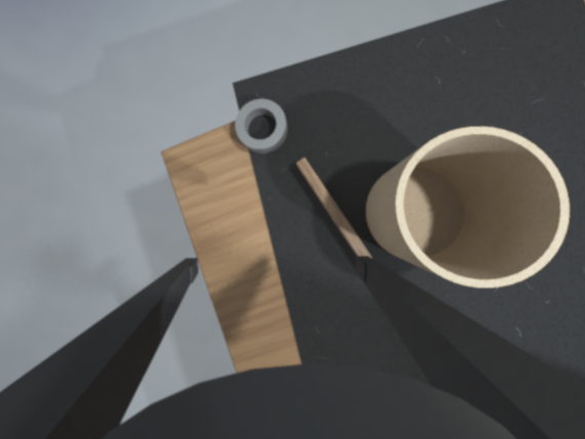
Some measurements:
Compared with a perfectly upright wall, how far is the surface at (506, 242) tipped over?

1°

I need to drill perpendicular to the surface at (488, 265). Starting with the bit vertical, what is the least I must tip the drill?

89°

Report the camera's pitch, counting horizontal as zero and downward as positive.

87°

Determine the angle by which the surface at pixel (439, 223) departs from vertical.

90°

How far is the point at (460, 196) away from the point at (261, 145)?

0.195 metres

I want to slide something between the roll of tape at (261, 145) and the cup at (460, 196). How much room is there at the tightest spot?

0.100 metres

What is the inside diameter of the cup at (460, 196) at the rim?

0.088 metres

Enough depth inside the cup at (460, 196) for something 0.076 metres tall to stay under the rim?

Yes

